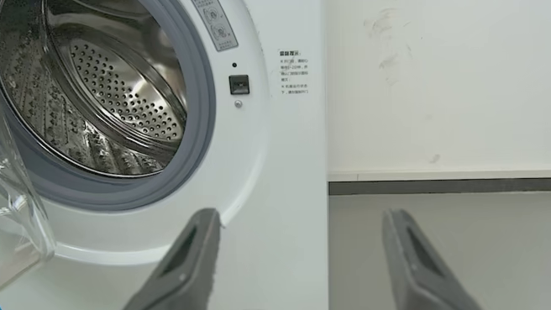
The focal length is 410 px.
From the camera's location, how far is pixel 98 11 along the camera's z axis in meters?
0.850

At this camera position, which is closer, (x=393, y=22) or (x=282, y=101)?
(x=282, y=101)

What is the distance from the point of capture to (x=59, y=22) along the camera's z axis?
860mm

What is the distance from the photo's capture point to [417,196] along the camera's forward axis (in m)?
1.149

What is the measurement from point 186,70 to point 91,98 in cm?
48.2

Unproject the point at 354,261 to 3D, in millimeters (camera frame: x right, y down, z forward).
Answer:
(177, 241, 918)

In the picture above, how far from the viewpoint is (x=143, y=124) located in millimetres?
921

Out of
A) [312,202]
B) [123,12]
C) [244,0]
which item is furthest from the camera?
[123,12]

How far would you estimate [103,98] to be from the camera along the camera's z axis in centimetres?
90.0

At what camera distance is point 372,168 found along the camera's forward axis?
3.736 feet

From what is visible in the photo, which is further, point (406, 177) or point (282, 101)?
point (406, 177)

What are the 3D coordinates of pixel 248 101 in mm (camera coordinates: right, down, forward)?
(-33, -62, 496)

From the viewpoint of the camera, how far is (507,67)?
0.997 m

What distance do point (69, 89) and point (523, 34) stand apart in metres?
1.001

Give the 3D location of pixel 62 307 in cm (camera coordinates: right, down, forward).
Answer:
(-34.2, 24.5, 65.6)

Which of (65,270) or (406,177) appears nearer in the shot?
(65,270)

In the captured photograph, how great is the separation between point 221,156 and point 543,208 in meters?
0.918

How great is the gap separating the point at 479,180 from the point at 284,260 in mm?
769

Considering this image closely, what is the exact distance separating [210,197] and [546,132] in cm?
93.2

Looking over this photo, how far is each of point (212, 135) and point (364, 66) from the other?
0.617 m

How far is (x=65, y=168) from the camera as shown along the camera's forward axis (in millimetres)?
626

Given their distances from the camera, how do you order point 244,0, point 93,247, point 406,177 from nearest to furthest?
point 244,0 → point 93,247 → point 406,177

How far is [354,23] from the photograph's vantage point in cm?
99.8
